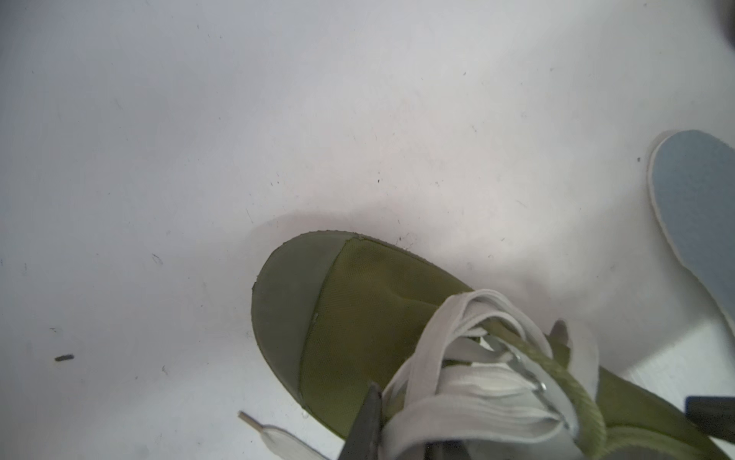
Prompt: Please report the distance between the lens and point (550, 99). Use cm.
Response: 18.2 cm

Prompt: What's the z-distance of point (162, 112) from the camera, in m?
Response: 0.182 m

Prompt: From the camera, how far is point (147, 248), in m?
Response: 0.171 m

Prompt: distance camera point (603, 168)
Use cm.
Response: 17.7 cm

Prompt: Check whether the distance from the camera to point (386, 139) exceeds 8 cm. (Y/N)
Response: Y

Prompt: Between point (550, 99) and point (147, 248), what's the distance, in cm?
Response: 29.3 cm

